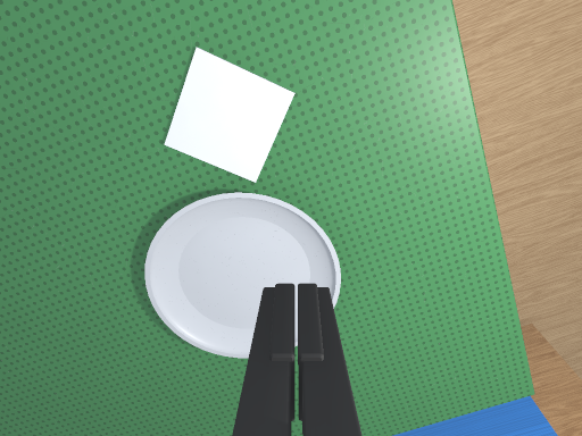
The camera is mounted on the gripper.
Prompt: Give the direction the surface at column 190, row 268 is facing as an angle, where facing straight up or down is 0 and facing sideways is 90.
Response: Approximately 0 degrees

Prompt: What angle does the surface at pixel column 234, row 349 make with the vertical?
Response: Approximately 55 degrees

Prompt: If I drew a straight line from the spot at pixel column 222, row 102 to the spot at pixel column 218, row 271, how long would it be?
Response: Approximately 7 in

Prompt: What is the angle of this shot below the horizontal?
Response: Approximately 66 degrees

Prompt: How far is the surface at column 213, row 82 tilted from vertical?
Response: Approximately 90 degrees

